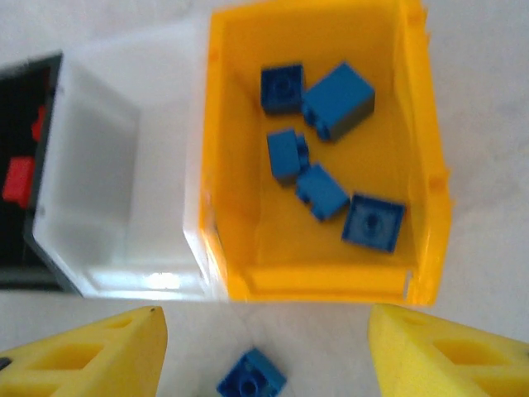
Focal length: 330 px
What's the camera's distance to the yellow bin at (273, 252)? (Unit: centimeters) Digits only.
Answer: 23.5
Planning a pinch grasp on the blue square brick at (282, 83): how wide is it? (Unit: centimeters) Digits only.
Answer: 3.2
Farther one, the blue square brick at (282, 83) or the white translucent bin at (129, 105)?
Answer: white translucent bin
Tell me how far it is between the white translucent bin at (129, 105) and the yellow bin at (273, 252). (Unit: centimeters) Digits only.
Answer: 18.5
